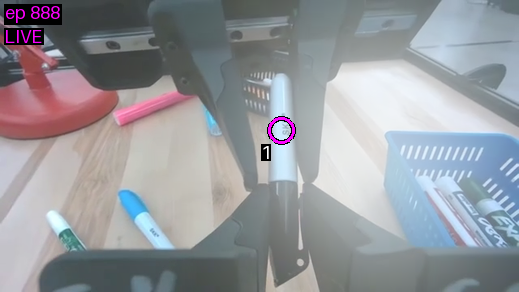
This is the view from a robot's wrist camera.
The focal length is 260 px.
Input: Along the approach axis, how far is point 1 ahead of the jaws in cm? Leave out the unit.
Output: 0.9
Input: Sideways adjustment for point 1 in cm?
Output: 0.2 left
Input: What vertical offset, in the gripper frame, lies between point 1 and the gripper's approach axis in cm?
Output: 2.4 up
